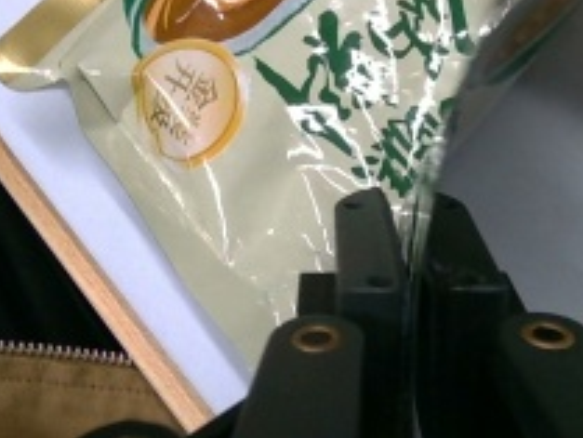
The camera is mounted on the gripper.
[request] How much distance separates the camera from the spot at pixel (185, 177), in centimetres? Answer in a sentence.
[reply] The z-distance from the camera to the spot at pixel (185, 177) is 13.5 cm.
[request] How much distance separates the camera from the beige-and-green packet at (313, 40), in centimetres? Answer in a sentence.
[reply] The z-distance from the camera to the beige-and-green packet at (313, 40) is 12.8 cm.
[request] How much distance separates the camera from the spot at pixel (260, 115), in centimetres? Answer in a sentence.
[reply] The z-distance from the camera to the spot at pixel (260, 115) is 13.0 cm.
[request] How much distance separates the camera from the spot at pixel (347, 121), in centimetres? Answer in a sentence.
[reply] The z-distance from the camera to the spot at pixel (347, 121) is 12.3 cm.
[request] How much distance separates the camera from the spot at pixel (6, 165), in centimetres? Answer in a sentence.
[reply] The z-distance from the camera to the spot at pixel (6, 165) is 18.6 cm.
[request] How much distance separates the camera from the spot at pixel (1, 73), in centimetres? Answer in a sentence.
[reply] The z-distance from the camera to the spot at pixel (1, 73) is 15.6 cm.
